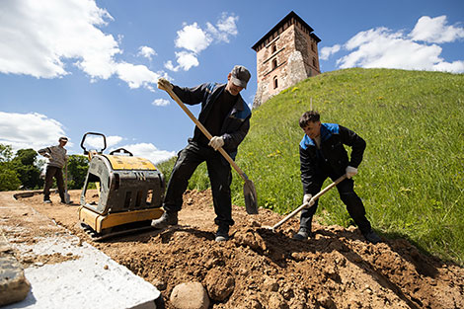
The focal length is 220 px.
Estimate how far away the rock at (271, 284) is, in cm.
166.9
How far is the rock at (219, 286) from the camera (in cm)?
167.3
